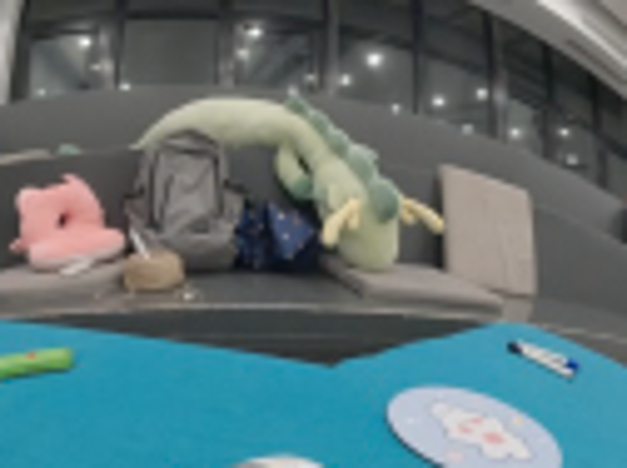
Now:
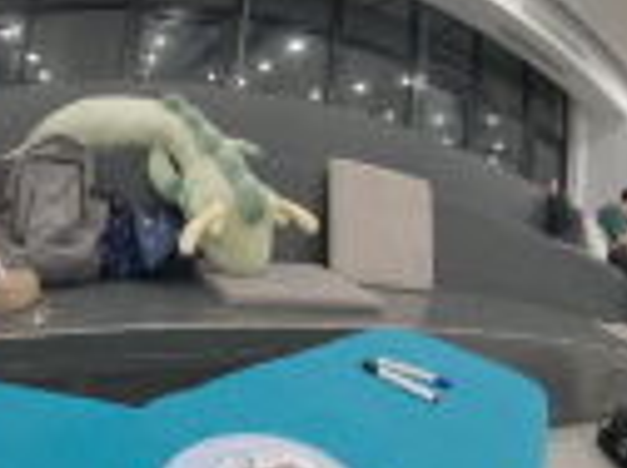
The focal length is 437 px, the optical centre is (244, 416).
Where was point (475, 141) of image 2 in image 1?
[554, 153]
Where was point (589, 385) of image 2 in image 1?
out of view
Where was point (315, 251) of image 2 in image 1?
[431, 254]
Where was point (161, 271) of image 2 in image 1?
[295, 264]
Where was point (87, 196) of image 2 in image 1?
[221, 188]
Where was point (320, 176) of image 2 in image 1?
[433, 182]
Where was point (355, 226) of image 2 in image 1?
[467, 231]
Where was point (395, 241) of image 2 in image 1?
[502, 246]
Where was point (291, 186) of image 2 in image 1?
[413, 188]
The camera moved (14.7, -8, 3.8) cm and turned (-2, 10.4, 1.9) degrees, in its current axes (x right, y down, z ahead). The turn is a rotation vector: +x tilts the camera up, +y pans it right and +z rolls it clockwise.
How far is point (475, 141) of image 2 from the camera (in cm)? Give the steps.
Same point in image 1: (554, 153)
Lens distortion: too large to triangulate
Depth by eye ≈ 280.1 cm
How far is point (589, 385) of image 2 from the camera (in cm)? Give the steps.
Same point in image 1: out of view, so can't triangulate
Depth by eye ≈ 145.7 cm
